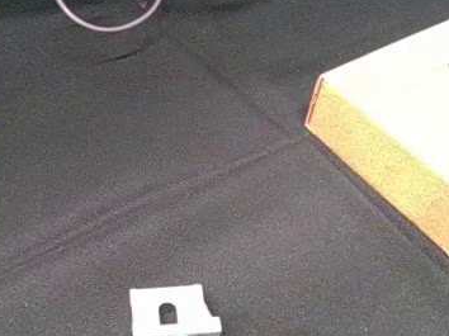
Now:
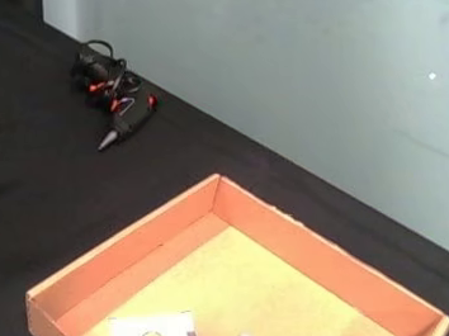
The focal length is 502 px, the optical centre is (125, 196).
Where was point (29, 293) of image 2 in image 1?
[323, 77]
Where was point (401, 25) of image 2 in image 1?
out of view
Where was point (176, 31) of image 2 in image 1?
out of view
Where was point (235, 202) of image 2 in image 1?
out of view
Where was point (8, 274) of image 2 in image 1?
[277, 75]
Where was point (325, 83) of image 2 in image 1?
out of view
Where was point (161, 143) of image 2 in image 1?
out of view
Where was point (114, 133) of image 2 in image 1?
out of view
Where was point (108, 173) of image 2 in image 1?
out of view
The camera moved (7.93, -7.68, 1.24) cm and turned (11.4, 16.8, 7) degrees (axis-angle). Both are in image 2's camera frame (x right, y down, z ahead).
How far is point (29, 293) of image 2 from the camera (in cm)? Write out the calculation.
Match in image 1: (323, 77)
Lens distortion: small
With the camera's turn undone = (323, 77) rotated by (-11.4, -16.8, -7) degrees = (155, 171)
Shift in x = 155 − 29 = 126 px
Pixels from centre = 155 − 125 = 30 px
Depth = (focal length × move right − pixels from centre × move ahead) ÷ shift = (502 × 7.93 − 30 × 1.24) ÷ 126 = (3980.86 − 37.2) ÷ 126 = 3943.66 ÷ 126 = 31.3 cm
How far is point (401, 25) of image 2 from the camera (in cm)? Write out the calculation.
Match in image 1: out of view, so can't triangulate
Estimated depth ≈ 64.2 cm
